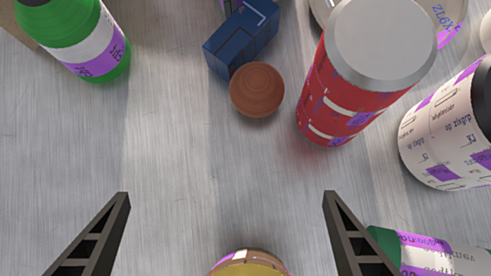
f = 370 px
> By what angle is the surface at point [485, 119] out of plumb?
45°
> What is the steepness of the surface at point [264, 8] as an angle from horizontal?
0°
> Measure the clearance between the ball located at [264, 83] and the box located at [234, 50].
3 millimetres
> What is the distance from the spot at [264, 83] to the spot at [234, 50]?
35 millimetres
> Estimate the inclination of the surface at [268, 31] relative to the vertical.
0°
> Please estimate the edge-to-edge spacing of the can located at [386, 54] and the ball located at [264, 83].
12 millimetres
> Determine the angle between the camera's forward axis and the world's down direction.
13°
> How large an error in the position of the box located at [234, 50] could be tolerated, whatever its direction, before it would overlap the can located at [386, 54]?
52 millimetres
